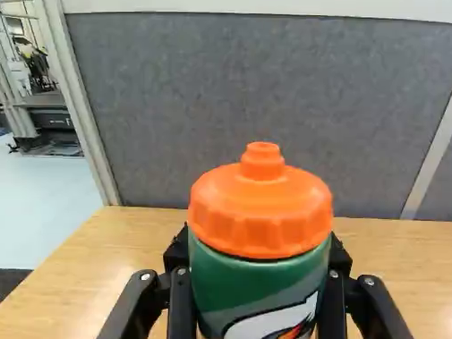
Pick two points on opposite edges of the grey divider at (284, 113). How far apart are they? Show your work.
Real span ≈ 80.6 cm
Opposite edges: (91, 104), (438, 121)
Span in pixels = sqrt((438 - 91)^2 + (121 - 104)^2) = 347 px
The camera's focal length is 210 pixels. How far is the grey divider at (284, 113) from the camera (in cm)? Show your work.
Depth = focal length * real span / span in pixels = 210 * 80.6 / 347 = 48.8 cm
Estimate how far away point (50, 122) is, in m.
2.47
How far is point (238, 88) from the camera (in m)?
0.47
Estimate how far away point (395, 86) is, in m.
0.45
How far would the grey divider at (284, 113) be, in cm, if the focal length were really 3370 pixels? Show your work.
Depth = focal length * real span / span in pixels = 3370 * 80.6 / 347 = 782.8 cm
